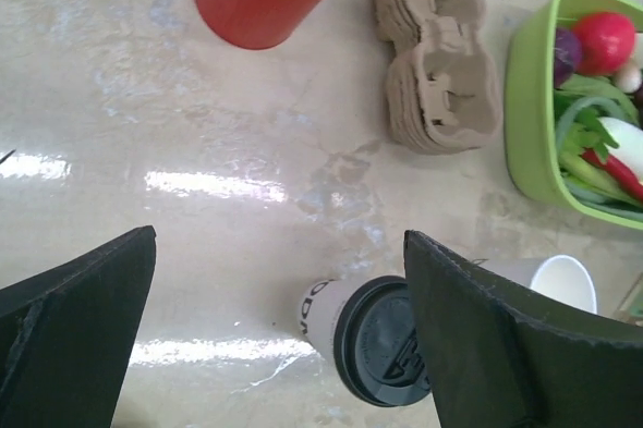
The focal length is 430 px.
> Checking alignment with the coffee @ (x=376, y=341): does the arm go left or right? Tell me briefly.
In this image, the coffee @ (x=376, y=341) sits on the gripper's right.
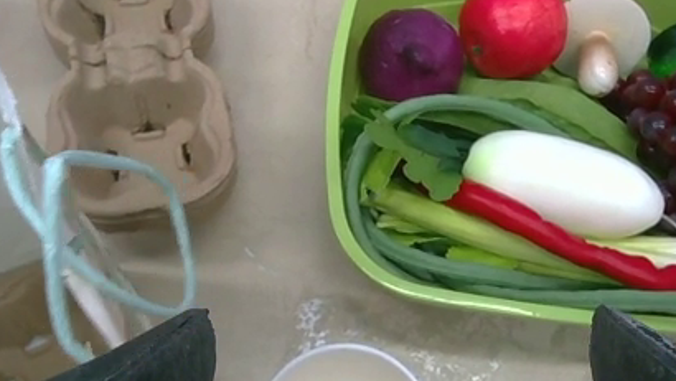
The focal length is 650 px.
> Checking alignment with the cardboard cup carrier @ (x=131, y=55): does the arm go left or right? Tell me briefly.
In this image, the cardboard cup carrier @ (x=131, y=55) sits on the gripper's left.
